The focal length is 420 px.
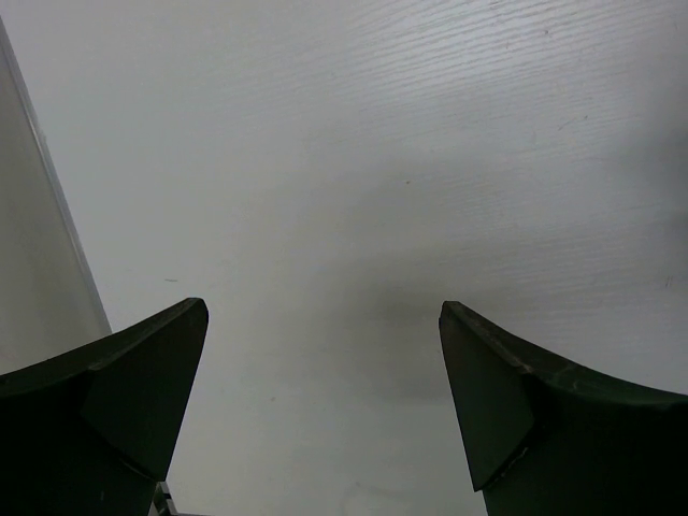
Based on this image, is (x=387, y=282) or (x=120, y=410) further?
(x=387, y=282)

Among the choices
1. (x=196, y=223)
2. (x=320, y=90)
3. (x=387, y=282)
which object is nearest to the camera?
(x=320, y=90)

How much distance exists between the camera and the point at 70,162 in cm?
36.4

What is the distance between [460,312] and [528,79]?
185 millimetres

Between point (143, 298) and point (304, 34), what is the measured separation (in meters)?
0.259

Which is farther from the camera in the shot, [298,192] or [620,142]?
[298,192]

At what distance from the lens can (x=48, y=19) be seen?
33.2cm

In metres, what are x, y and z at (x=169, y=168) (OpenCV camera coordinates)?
(-0.132, -0.076, 0.334)

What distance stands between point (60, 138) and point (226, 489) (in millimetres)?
358

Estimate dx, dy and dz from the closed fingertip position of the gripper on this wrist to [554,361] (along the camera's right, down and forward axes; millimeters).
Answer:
(53, 5, -59)

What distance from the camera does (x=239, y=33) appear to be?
28.9cm

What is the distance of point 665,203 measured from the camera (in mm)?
243

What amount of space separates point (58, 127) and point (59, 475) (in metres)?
0.373

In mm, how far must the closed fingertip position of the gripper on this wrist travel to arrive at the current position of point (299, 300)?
183

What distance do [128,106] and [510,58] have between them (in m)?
0.279

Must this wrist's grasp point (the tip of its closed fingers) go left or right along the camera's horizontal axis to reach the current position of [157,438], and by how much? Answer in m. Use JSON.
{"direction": "left", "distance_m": 0.042}

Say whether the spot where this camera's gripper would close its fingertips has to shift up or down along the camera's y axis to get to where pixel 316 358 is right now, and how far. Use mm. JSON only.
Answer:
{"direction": "down", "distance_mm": 60}

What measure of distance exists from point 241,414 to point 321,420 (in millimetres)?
78

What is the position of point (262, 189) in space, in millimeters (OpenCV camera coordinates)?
(-54, -55, 315)

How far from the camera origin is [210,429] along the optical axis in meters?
0.397

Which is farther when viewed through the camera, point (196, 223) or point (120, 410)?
point (196, 223)

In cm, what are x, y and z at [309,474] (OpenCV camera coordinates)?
(-2.3, 18.9, 37.5)

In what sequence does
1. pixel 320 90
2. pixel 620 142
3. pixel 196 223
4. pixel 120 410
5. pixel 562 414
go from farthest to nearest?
pixel 196 223 → pixel 320 90 → pixel 620 142 → pixel 120 410 → pixel 562 414

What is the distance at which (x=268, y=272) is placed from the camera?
1.091 ft

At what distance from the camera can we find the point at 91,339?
0.448 m

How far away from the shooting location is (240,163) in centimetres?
31.5

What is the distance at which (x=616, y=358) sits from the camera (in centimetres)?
27.3
